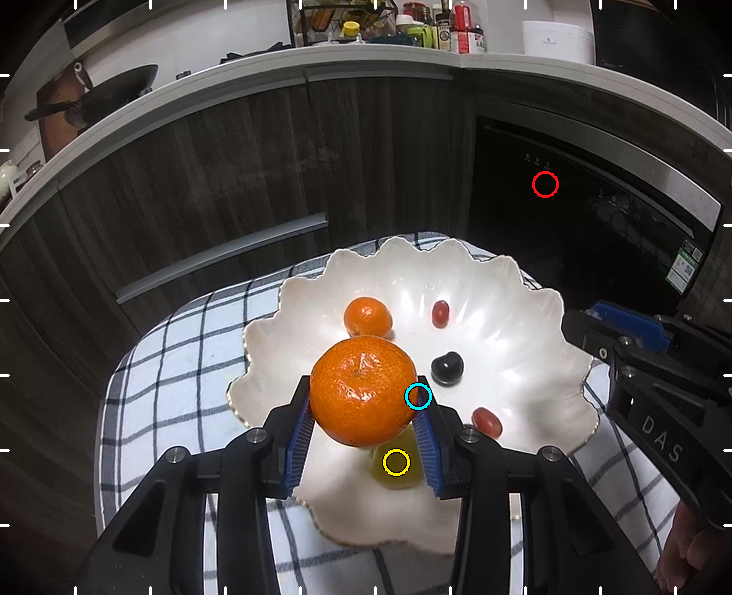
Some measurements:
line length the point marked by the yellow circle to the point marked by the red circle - 59 centimeters
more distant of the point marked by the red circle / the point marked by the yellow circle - The point marked by the red circle
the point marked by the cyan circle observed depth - 10 centimeters
